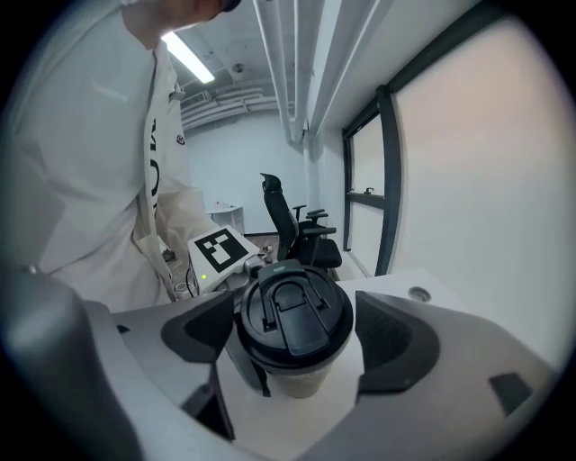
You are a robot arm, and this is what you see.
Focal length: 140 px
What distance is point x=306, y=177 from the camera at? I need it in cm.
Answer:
248.3cm.
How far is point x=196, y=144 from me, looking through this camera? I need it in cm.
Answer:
280.5cm.
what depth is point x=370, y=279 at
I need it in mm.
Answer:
357mm.
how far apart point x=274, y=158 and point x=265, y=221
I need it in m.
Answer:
1.477m.
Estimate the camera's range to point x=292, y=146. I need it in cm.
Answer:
265.6cm.
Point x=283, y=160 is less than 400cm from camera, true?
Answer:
Yes.
